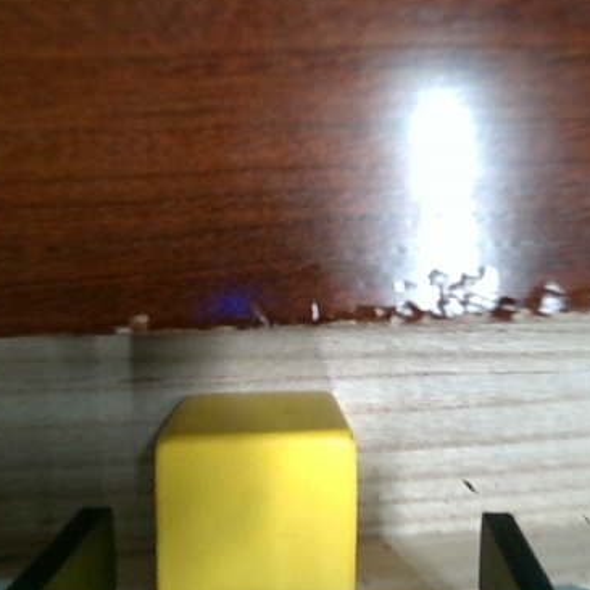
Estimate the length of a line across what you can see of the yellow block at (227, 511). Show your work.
True size ≈ 5.1 cm
Edge pixels: (157, 511), (355, 511)
Size in the image = 355 - 157 = 198 px
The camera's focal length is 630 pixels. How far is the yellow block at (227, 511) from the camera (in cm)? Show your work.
Depth = focal length · true size / size in the image = 630 · 5.1 / 198 = 16.2 cm
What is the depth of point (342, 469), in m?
0.16
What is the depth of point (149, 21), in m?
0.11
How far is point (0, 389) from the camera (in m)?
0.19
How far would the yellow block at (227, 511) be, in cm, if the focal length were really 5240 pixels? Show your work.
Depth = focal length · true size / size in the image = 5240 · 5.1 / 198 = 135.0 cm
